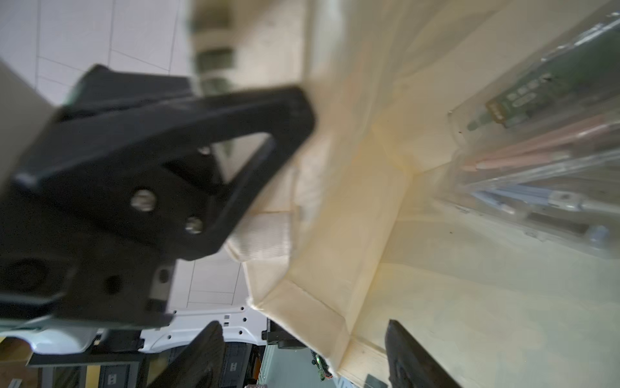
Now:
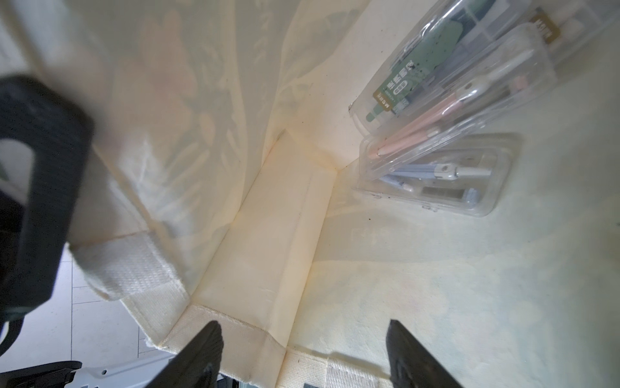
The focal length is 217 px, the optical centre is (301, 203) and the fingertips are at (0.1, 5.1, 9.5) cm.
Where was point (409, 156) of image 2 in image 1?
[520, 176]
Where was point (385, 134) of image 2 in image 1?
[489, 147]
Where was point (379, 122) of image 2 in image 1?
[483, 133]
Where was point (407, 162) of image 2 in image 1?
[515, 182]
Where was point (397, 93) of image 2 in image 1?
[517, 105]
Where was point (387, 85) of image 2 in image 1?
[507, 95]
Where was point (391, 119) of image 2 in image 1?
[500, 132]
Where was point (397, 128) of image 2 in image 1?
[507, 143]
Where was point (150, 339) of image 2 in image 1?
[251, 300]
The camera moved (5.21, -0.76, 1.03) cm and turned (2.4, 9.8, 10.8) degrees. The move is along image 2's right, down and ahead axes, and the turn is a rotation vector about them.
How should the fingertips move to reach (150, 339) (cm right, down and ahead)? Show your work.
Match in image 1: (251, 300)
Lens distortion: small
Without the rotation = (251, 300) rotated by (-2.4, -9.8, -10.8) degrees = (230, 328)
Parallax in x = 230 - 150 = 80 px
Pixels from centre = 230 - 301 = -71 px
Depth = (focal length * move right - pixels from centre * move ahead) / parallax = (217 * 5.21 - (-71) * 1.03) / 80 = (1130.57 - (-73.13)) / 80 = 1203.7 / 80 = 15.0 cm
Right of the camera: about -10.5 cm
Down from the camera: about 8.8 cm
From the fingertips = (right, down, depth) - fingertips = (-10.5, 8.8, 15.0) - (0.1, 5.1, 9.5) = (-10.6, 3.7, 5.5) cm
Between the fingers? no
